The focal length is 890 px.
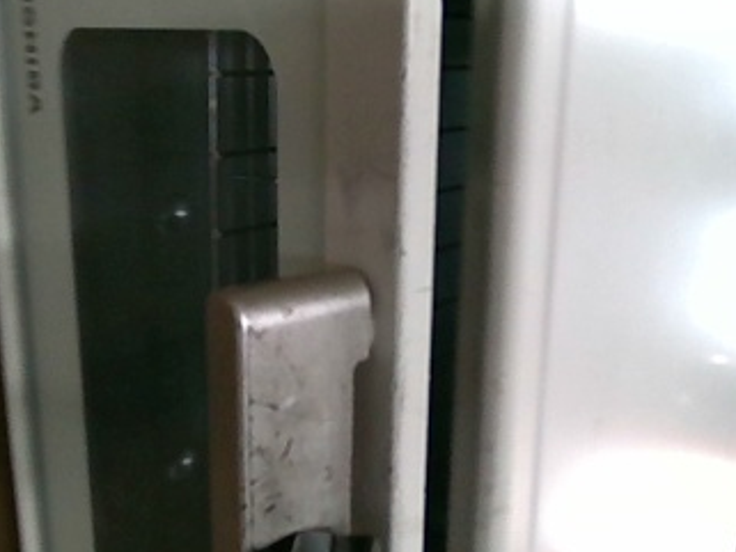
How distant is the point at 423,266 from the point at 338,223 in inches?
0.69

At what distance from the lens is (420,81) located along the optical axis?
0.146 metres

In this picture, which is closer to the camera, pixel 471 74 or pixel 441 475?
pixel 471 74

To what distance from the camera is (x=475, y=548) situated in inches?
6.91

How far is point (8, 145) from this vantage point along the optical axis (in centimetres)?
26.0

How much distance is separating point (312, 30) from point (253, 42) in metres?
0.044

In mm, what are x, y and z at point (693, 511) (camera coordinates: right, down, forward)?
(104, 76, 279)

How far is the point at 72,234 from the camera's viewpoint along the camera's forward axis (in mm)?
253

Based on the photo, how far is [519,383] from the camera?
16.7cm

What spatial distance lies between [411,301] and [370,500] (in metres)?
0.037

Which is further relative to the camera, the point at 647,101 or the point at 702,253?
the point at 702,253

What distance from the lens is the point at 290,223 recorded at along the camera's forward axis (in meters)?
0.170

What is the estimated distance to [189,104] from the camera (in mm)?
229

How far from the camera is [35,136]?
251mm

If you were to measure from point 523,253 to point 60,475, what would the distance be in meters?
0.189

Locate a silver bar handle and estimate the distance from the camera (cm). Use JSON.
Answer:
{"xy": [290, 401], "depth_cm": 14.6}

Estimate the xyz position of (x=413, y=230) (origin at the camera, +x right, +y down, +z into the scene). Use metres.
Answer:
(0.008, -0.008, 0.151)

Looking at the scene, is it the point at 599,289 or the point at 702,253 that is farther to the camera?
the point at 702,253
